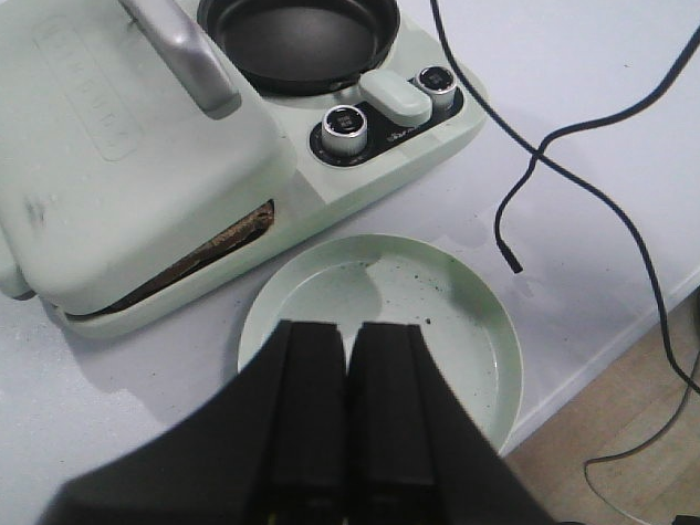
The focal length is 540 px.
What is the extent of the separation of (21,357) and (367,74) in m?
0.305

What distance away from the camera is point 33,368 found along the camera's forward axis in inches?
14.36

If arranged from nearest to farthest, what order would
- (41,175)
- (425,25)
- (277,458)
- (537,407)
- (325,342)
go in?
(277,458)
(325,342)
(41,175)
(537,407)
(425,25)

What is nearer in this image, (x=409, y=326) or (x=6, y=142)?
(x=409, y=326)

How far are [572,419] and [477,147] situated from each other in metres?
0.788

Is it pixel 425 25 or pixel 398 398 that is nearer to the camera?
pixel 398 398

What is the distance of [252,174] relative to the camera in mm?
306

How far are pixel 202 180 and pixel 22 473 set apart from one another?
20.9cm

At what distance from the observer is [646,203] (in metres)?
0.456

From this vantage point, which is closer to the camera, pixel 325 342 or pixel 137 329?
pixel 325 342

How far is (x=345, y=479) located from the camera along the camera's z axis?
0.071 m

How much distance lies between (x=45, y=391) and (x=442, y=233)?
0.299 metres

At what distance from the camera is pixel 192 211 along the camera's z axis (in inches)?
11.78

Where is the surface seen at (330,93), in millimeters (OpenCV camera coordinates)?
(-15, -131, 418)

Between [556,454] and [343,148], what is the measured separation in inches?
34.99

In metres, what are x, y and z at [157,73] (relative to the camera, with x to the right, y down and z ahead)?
(-0.118, -0.116, 0.331)

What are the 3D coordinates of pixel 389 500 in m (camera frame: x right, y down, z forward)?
(0.005, 0.029, 0.068)

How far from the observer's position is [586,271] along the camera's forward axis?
42.1cm

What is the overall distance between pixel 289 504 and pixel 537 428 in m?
0.329

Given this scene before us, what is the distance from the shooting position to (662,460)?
1.045 meters

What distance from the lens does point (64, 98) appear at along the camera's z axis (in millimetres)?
334

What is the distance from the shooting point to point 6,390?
35.7 centimetres

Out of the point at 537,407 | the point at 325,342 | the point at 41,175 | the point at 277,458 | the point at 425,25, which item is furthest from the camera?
the point at 425,25
